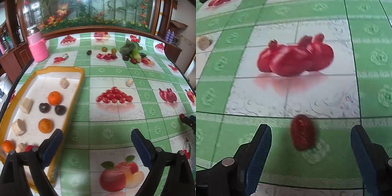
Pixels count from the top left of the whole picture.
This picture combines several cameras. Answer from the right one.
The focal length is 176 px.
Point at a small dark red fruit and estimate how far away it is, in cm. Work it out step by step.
Location: (302, 136)
Edge pixels: (290, 132), (316, 132)
Size in the image = 316 - 290 = 26 px
Actual size ≈ 2.2 cm
Depth = focal length · actual size / size in the image = 176 · 2.2 / 26 = 14.9 cm
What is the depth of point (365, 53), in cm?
18.4
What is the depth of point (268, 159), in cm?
13.5
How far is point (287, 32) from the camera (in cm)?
22.2
